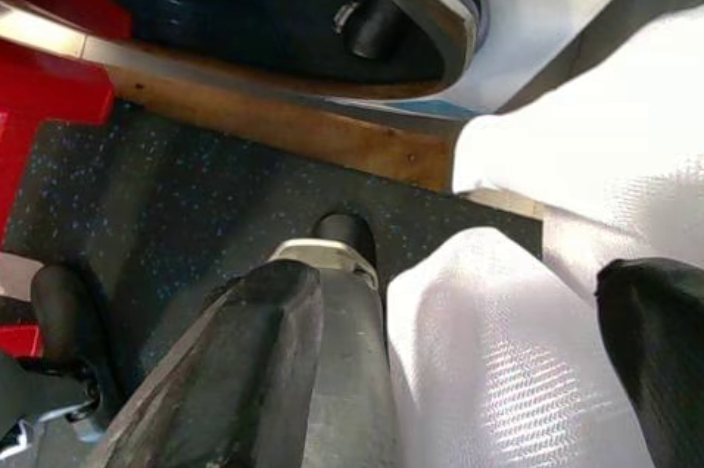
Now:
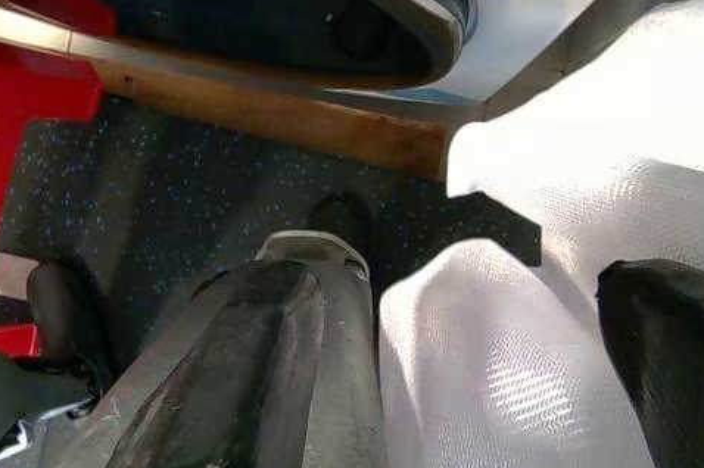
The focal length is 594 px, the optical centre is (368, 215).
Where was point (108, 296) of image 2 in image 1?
[112, 299]
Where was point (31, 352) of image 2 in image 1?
[33, 353]
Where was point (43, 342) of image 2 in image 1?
[45, 343]
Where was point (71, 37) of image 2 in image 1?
[85, 44]
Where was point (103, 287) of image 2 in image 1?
[107, 291]
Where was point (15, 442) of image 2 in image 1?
[15, 442]
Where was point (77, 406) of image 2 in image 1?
[77, 409]
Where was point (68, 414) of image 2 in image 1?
[67, 416]
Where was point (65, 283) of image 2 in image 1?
[69, 285]
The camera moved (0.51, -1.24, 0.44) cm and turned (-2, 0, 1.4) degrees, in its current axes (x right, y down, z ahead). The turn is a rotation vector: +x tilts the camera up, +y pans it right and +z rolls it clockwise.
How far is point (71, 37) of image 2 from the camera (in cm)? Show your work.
In image 1: (85, 44)
Lens distortion: small
Corrected for the turn = (85, 44) rotated by (2, 0, -1.4) degrees = (78, 28)
Shift in y = 28 - 37 = -9 px, too small to triangulate
Depth ≈ 67.9 cm
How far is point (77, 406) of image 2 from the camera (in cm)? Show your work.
In image 1: (77, 409)
Lens distortion: small
Corrected for the turn = (77, 409) rotated by (2, 0, -1.4) degrees = (85, 393)
Shift in y = 393 - 406 = -13 px
Pixels from centre = 393 - 215 = 178 px
Depth = (focal length * move down - pixels from centre * move ahead) / shift = (594 * (-1.24) - 178 * 0.44) / (-13) = (-736.56 - 78.32) / (-13) = -814.88 / (-13) = 62.7 cm
